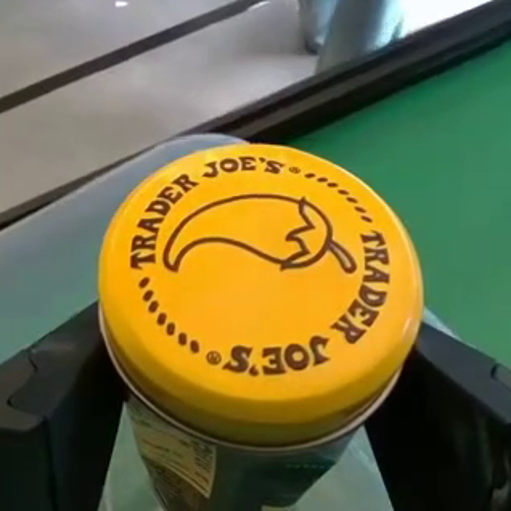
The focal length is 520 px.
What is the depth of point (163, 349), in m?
0.07
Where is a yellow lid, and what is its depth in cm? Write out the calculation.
Position in the image: (261, 280)
Edge pixels: (100, 294), (421, 294)
Size in pixels = 421 - 100 = 321 px
True size ≈ 4.6 cm
Distance from the camera = focal length × true size / size in pixels = 520 × 4.6 / 321 = 7.5 cm
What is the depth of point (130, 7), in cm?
177.3
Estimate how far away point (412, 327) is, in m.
0.07
